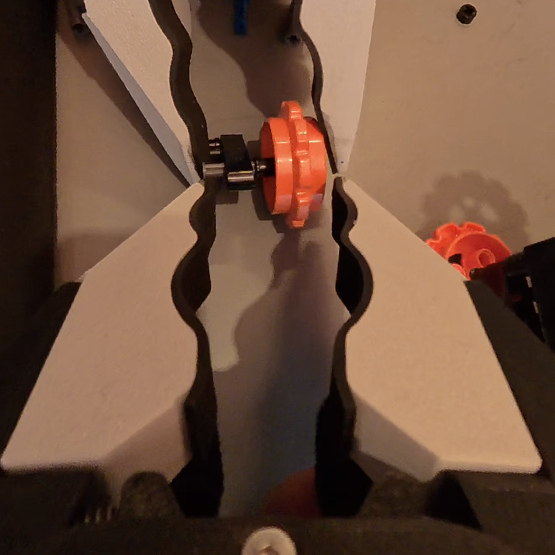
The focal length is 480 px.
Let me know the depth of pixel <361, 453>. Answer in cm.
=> 7.7
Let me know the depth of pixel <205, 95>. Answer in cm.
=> 17.5
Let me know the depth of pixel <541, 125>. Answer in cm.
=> 19.2
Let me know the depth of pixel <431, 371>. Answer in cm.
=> 7.7
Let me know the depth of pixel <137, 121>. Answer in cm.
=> 16.9
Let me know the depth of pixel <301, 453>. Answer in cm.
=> 15.4
